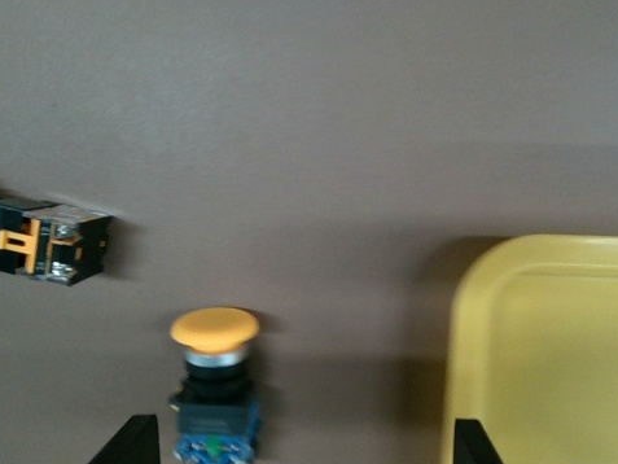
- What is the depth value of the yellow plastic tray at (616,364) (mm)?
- It's roughly 238 millimeters from the lens.
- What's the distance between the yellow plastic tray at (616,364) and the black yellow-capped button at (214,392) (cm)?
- Roughly 20 centimeters.
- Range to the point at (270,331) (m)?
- Depth: 0.25 meters.
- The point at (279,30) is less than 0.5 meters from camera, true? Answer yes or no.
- Yes
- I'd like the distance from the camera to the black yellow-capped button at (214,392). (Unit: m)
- Depth: 0.23 meters.
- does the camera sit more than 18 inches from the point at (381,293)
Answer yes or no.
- No
